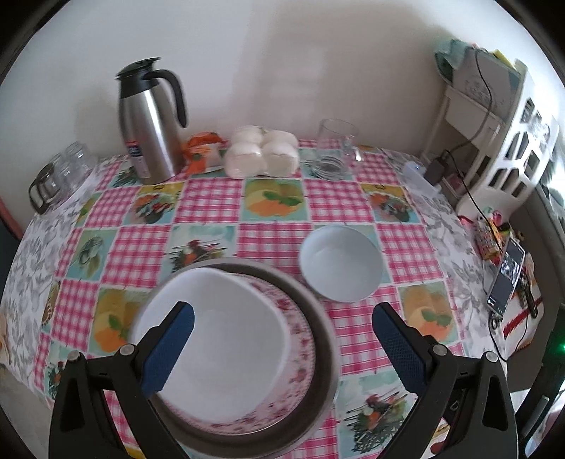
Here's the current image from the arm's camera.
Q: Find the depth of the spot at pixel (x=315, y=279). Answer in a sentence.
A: The distance from the camera to the spot at pixel (x=315, y=279) is 10.9 in.
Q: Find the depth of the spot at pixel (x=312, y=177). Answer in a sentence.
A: The distance from the camera to the spot at pixel (x=312, y=177) is 17.7 in.
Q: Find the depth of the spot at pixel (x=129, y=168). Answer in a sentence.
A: The distance from the camera to the spot at pixel (x=129, y=168) is 17.8 in.
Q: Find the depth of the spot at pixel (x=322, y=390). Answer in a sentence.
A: The distance from the camera to the spot at pixel (x=322, y=390) is 6.9 in.
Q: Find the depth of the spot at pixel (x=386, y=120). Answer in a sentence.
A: The distance from the camera to the spot at pixel (x=386, y=120) is 20.5 in.
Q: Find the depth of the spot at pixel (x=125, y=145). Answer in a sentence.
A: The distance from the camera to the spot at pixel (x=125, y=145) is 13.1 in.
